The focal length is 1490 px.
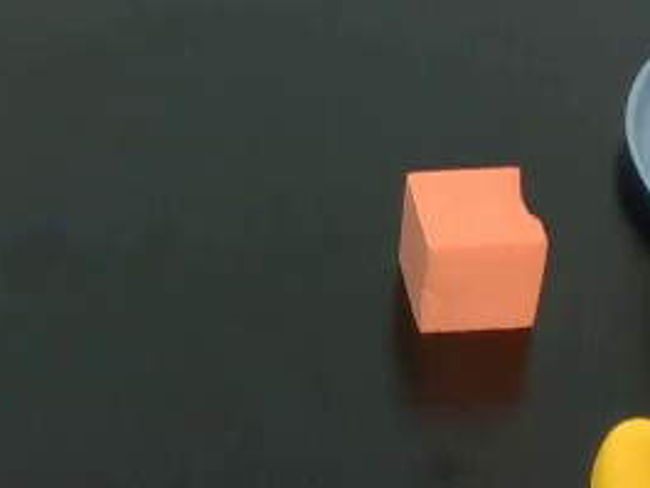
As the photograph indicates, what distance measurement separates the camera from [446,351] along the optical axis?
1.595 ft

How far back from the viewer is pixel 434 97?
1.957ft

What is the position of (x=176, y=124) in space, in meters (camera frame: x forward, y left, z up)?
(0.575, 0.057, 0.046)

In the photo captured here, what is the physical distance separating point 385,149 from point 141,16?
0.136 metres

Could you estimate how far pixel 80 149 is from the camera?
56.0 centimetres

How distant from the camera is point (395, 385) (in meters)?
0.472

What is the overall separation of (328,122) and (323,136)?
0.011 m

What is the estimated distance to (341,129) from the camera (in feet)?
1.894

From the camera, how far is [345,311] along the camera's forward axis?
1.633ft

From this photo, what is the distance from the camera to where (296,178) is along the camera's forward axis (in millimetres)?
551

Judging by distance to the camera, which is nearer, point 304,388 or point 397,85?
point 304,388

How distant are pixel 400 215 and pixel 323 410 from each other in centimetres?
10.1

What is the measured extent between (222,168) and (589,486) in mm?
185

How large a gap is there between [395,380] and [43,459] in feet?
0.370

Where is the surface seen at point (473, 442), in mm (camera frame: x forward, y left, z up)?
(456, -44, -59)

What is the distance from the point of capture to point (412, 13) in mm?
645

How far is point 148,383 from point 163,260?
0.196ft

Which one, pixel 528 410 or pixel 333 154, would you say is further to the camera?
pixel 333 154

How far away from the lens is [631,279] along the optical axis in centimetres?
51.7

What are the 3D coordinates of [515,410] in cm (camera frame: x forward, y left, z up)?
(46.8, -5.8, -5.1)
